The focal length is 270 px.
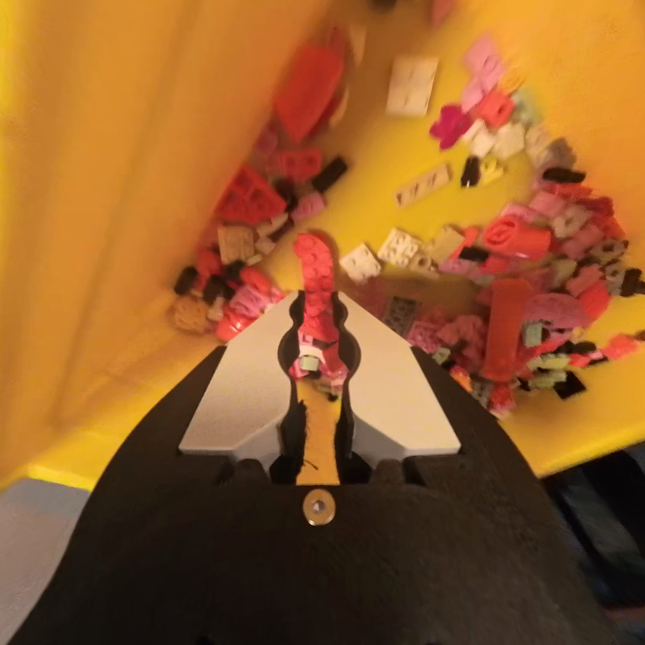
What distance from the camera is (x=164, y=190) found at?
0.225 feet

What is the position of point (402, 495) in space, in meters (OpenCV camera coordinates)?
(0.015, 0.033, 0.052)

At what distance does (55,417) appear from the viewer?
9.6 centimetres

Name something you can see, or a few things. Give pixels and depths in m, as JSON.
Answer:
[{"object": "long red studded plate", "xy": [314, 265], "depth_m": 0.137}, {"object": "yellow bin", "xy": [104, 174], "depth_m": 0.047}]

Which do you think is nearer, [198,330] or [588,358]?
[198,330]

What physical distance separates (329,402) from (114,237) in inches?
6.71

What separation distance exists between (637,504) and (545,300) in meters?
0.501

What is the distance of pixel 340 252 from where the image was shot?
0.462ft

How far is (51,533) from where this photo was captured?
2.417 ft

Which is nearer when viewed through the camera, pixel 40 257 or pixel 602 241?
pixel 40 257

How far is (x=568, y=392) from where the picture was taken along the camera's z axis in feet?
0.644

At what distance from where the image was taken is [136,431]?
67 mm

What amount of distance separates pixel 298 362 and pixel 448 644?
14.2 centimetres

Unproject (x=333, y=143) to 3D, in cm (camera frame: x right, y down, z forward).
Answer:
(0.5, -7.5, 11.3)

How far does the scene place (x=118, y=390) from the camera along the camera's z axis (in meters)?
0.121

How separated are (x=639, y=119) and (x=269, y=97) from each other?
13.9 cm

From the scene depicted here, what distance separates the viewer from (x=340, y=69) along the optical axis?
0.093 meters

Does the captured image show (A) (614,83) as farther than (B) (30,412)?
Yes
